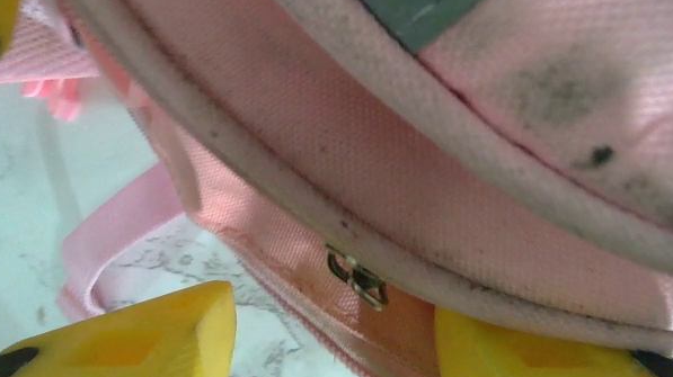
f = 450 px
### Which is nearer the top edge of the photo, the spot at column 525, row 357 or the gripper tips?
The gripper tips

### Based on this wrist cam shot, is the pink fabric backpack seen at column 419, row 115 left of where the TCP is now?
No

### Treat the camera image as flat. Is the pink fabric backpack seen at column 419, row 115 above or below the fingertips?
Above

